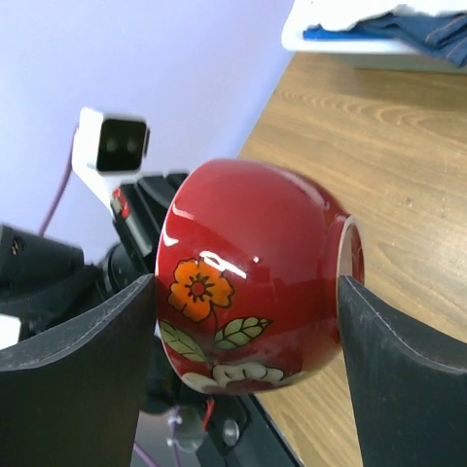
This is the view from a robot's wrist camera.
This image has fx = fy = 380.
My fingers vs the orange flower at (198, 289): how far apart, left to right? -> 16 millimetres left
